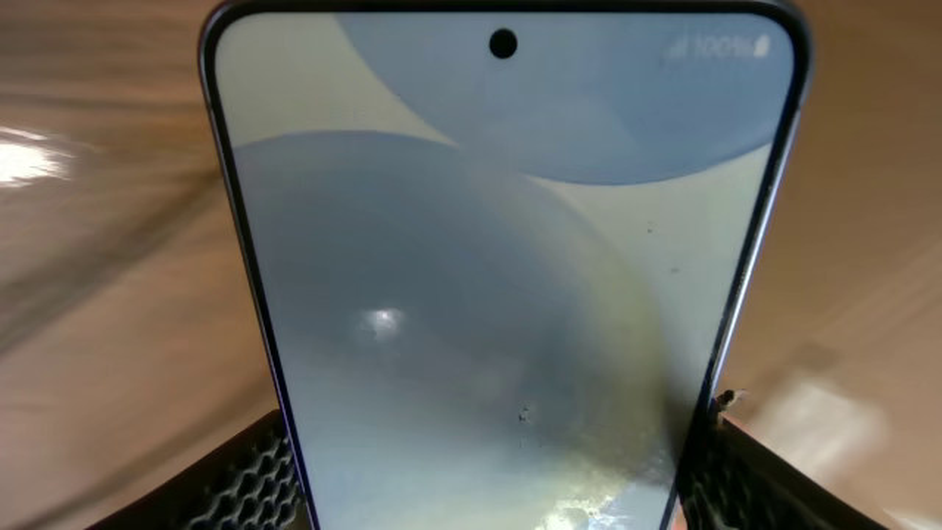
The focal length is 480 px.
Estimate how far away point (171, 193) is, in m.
0.18
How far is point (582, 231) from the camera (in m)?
0.07
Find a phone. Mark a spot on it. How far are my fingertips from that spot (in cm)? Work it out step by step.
Where the fingertips would meet: at (467, 435), depth: about 9.5 cm
Phone: at (505, 159), depth: about 6.8 cm
Forward = object depth - fingertip depth = 6.8 - 9.5 = -2.7 cm
Right of the fingertips: about 0.6 cm
Down from the fingertips: about -4.9 cm
Distance = sqrt(forward^2 + right^2 + down^2) = sqrt((-2.7)^2 + 0.6^2 + (-4.9)^2) = 5.6 cm
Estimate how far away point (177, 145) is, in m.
0.17
